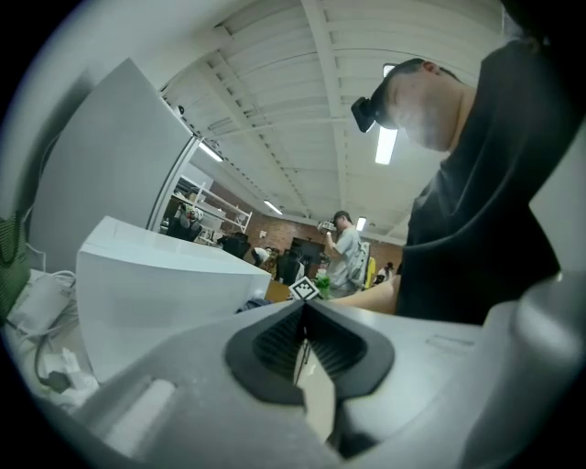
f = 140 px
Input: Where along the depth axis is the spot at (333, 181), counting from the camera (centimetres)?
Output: About 297.6 centimetres.
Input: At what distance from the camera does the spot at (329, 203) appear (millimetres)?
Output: About 4120 millimetres.
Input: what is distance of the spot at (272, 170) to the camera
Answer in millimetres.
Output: About 2908 millimetres.
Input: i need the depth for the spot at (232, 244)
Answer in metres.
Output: About 2.564 metres.
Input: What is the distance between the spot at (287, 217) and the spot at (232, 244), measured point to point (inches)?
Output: About 94.7 inches.
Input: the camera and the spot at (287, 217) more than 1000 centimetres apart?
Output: No.
